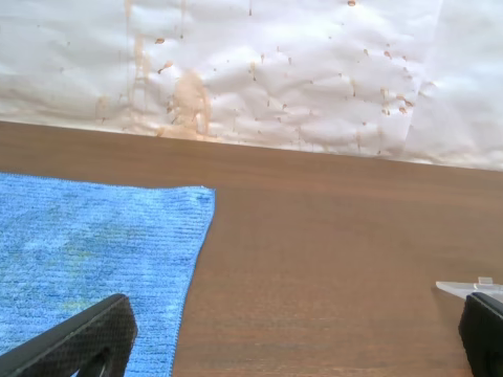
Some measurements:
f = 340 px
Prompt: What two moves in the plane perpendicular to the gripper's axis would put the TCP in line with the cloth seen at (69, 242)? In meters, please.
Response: left by 0.235 m, down by 0.125 m

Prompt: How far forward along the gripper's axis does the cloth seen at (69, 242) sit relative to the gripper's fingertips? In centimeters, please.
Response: 19.4 cm

